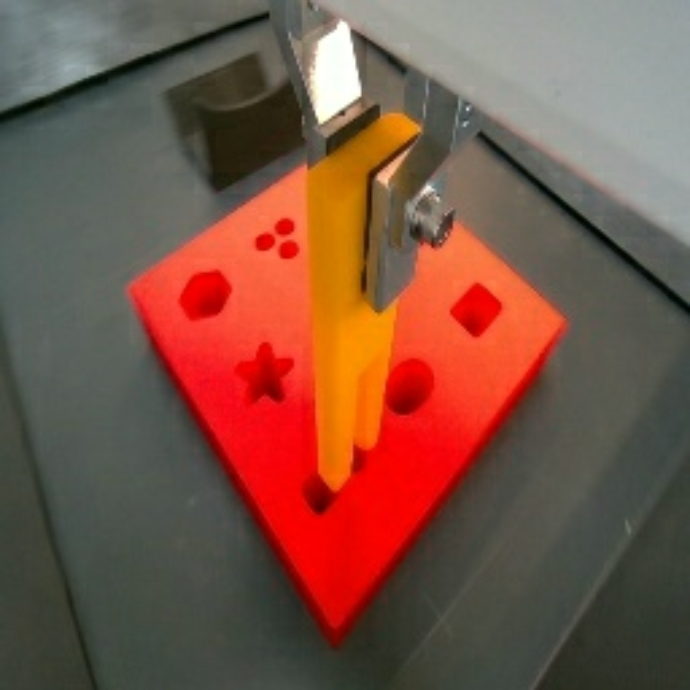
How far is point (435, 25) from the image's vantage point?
0.076m

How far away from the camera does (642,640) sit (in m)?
0.211

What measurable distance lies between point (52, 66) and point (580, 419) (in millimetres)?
621

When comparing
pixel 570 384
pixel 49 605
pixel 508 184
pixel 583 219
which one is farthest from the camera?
pixel 508 184

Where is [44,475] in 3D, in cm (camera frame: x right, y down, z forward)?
(-20.3, 6.7, 29.0)

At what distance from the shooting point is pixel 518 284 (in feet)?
1.040

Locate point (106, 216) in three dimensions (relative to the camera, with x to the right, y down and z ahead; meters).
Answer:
(-0.226, -0.097, 0.412)

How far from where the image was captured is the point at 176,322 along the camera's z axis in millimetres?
292

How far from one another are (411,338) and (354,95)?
181 mm

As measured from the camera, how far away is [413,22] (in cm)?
7.9

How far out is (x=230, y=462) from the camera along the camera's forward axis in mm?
253

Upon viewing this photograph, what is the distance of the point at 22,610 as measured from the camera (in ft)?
0.761

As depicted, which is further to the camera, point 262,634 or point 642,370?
point 642,370

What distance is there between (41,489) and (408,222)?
0.298m

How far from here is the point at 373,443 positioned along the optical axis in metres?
0.234

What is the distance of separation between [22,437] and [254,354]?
17.5 cm

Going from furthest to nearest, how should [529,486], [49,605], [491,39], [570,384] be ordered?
1. [570,384]
2. [529,486]
3. [49,605]
4. [491,39]

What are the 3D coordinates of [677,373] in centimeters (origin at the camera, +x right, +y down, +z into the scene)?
(28.1, 1.6, 34.5)

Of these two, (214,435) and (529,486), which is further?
(529,486)

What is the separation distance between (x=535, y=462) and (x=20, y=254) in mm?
461

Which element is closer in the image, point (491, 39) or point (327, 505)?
point (491, 39)

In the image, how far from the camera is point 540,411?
32.5 cm

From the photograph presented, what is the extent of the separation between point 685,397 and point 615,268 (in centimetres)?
10.9
